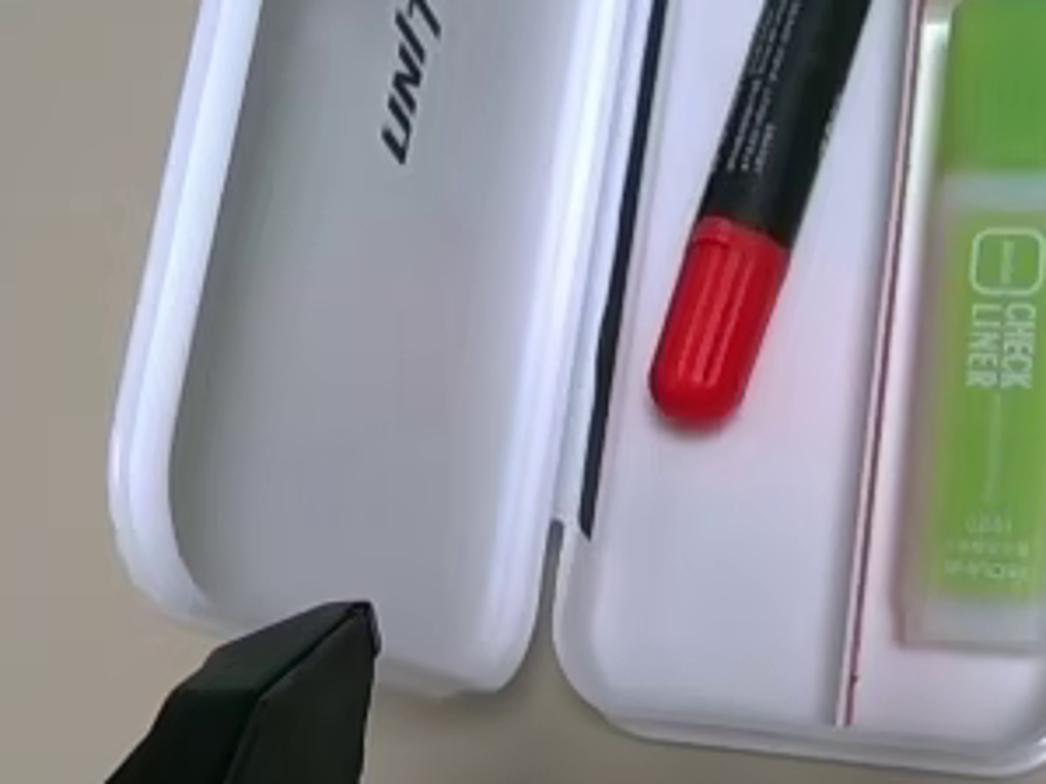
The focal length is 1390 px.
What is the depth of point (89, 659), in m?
0.248
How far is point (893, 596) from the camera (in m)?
0.222
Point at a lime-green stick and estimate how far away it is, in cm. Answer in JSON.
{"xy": [998, 341], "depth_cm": 22.0}
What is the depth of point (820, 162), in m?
0.243
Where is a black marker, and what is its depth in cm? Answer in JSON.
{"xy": [778, 89], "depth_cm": 23.5}
